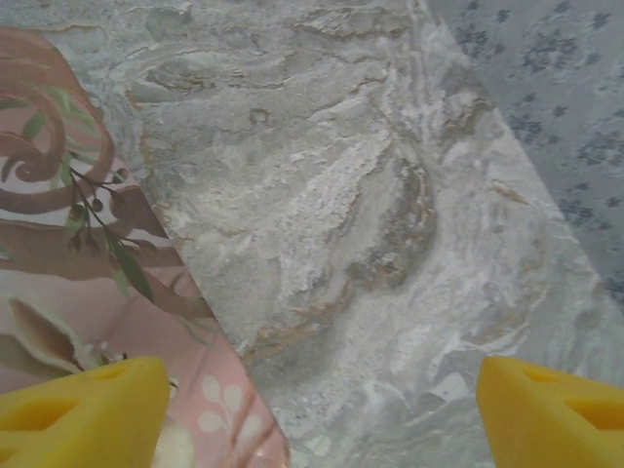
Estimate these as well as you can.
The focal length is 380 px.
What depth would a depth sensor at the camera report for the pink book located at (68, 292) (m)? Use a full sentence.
The distance between the lens and the pink book located at (68, 292) is 0.112 m.

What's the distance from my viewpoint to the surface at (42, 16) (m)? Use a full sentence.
The distance between the lens and the surface at (42, 16) is 0.205 m.

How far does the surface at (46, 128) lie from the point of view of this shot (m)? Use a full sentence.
The z-distance from the camera to the surface at (46, 128) is 0.118 m.

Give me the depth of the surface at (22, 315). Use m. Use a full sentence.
The range from the camera to the surface at (22, 315) is 0.107 m.

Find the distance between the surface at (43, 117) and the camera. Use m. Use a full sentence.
The camera sees the surface at (43, 117) at a depth of 0.118 m.

